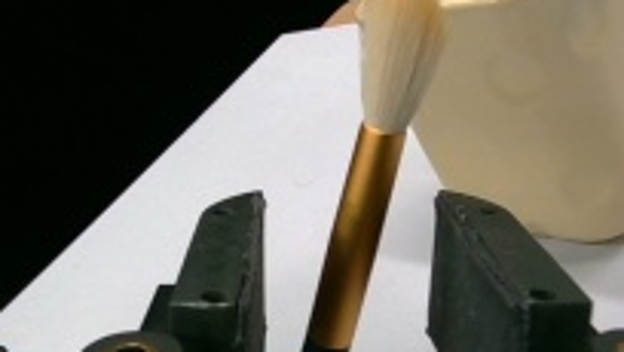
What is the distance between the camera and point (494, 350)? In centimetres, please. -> 8.1 cm
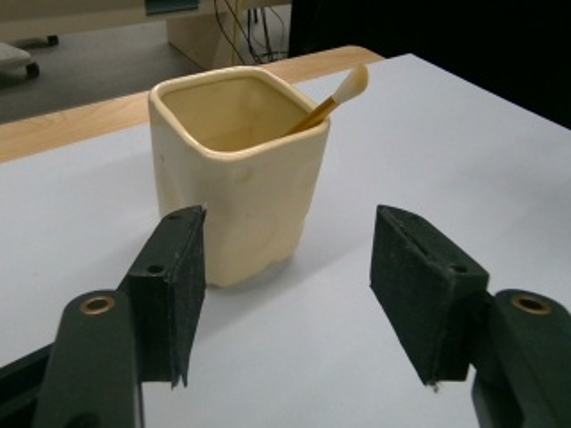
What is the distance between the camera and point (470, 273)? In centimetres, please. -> 7.4 cm
